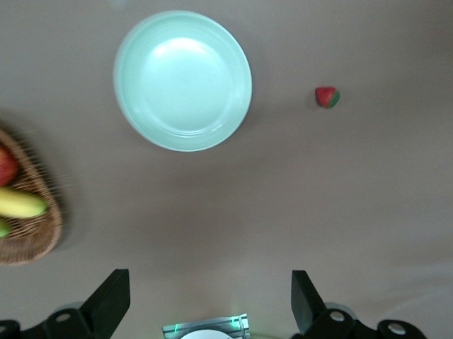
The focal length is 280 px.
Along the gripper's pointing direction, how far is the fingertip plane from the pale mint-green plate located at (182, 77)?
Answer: About 0.266 m.
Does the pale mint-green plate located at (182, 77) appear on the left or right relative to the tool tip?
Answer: Left for the pale mint-green plate located at (182, 77).
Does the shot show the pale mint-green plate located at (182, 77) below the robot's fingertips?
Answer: No.
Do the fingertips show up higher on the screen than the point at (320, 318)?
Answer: Yes.
